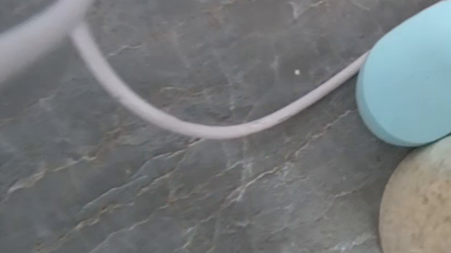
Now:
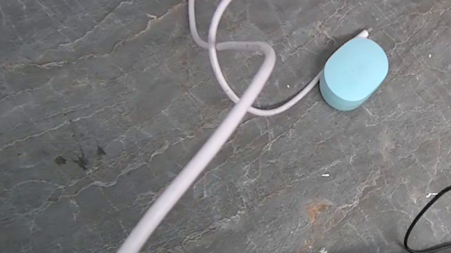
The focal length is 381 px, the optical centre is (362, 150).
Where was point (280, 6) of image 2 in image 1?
out of view
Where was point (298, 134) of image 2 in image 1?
[301, 173]
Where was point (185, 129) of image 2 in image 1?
[82, 142]
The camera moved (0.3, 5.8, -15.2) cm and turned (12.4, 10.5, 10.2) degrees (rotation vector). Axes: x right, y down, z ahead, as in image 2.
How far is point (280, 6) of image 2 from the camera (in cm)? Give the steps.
Match in image 1: out of view, so can't triangulate
Estimated depth ≈ 31.7 cm
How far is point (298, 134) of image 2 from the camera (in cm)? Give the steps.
Match in image 1: (301, 173)
Lens distortion: small
Corrected for the turn = (301, 173) rotated by (-12.4, -10.5, -10.2) degrees = (236, 279)
Shift in y = 279 - 134 = 145 px
Pixels from centre = 279 - 150 = 129 px
Depth = (focal length × move down - pixels from centre × move ahead) / shift = (381 × 5.8 - 129 × (-15.2)) / 145 = (2209.8 - (-1960.8)) / 145 = 4170.6 / 145 = 28.8 cm
